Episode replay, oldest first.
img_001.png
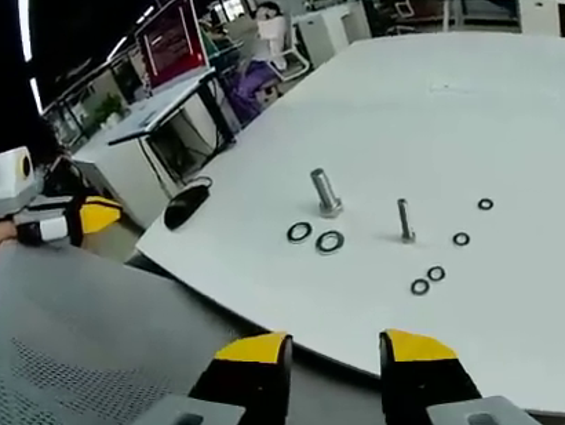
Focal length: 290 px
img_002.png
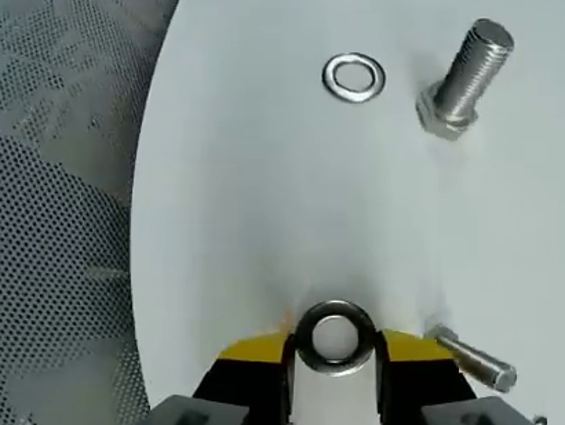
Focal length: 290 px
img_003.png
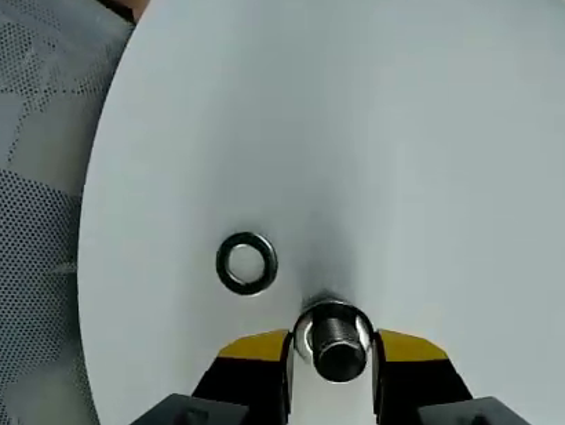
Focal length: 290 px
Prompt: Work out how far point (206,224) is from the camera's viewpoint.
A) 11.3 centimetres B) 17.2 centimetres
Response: B

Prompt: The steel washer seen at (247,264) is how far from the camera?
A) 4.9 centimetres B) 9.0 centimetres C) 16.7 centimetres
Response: C

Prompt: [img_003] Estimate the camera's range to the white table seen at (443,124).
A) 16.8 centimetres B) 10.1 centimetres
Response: A

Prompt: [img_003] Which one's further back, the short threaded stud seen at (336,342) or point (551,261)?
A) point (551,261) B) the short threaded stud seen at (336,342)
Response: A

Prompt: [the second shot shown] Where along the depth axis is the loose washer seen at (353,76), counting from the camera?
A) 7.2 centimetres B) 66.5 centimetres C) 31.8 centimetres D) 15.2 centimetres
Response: D

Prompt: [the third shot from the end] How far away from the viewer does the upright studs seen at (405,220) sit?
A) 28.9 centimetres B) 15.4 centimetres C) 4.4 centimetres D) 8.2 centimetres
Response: A

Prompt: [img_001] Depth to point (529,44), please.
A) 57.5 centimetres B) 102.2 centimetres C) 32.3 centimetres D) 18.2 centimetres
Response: A

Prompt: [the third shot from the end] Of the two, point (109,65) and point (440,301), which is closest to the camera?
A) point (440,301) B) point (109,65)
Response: A

